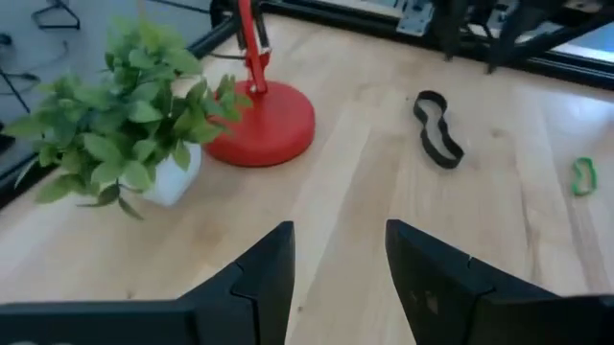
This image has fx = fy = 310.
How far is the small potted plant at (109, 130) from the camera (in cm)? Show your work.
Actual span: about 14.6 cm
Edge pixels: (37, 201), (190, 53)
Span in pixels = sqrt((190 - 37)^2 + (201 - 53)^2) = 213 px
Distance from the camera = focal length * actual span / span in pixels = 310 * 14.6 / 213 = 21.2 cm
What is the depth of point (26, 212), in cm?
29.6
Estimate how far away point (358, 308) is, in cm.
25.6
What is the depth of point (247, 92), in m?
0.363
